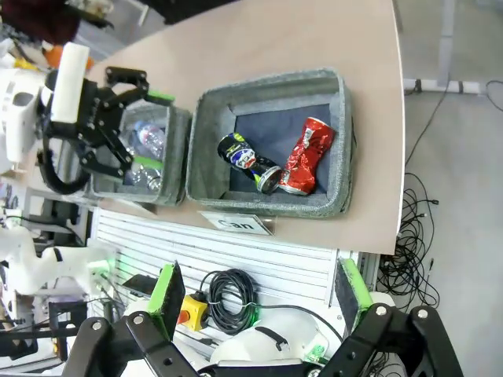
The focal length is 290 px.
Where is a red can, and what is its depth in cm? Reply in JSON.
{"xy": [297, 181], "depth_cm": 46.4}
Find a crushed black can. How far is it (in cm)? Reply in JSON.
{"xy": [236, 152], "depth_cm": 51.7}
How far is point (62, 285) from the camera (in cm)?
206.1
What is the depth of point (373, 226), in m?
0.426
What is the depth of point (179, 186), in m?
0.619
